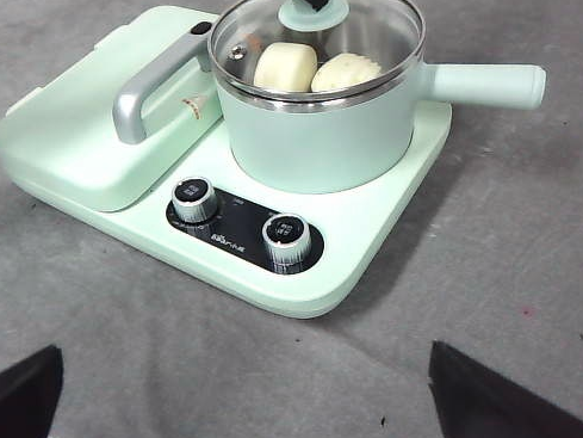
### Q: how far are the fingertips from the buns at pixel (286, 68)? Give it in centimeters. Leave out the unit.
33.2

